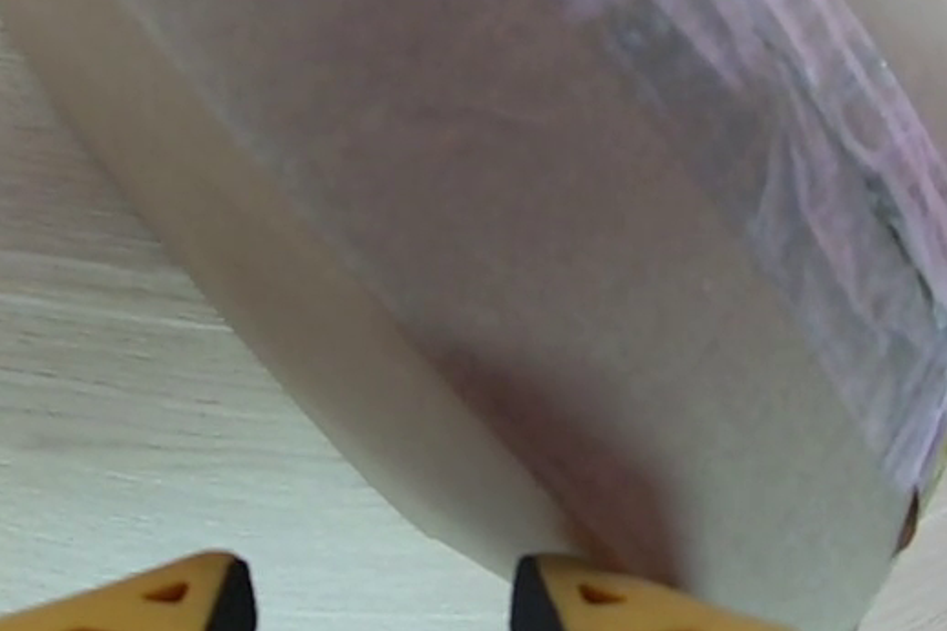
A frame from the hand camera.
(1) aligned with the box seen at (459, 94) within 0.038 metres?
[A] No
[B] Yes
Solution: [A]
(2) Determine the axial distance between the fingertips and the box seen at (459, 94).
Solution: 1.6 centimetres
